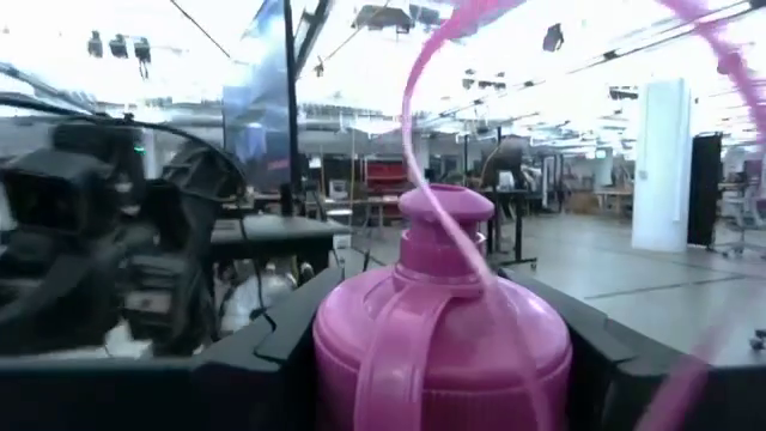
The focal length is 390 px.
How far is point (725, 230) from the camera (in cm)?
475.9
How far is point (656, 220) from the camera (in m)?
4.83
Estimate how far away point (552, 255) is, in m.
4.85
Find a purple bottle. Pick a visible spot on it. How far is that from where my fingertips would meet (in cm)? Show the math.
Where the fingertips would meet: at (420, 283), depth ≈ 10.9 cm
Purple bottle: at (419, 358), depth ≈ 5.9 cm
Forward = object depth − fingertip depth = 5.9 − 10.9 = -5.0 cm
Right of the fingertips ≈ -0.5 cm
Down from the fingertips ≈ 0.3 cm
Total distance = √(forward² + right² + down²) = √((-5.0)² + (-0.5)² + 0.3²) = 5.0 cm
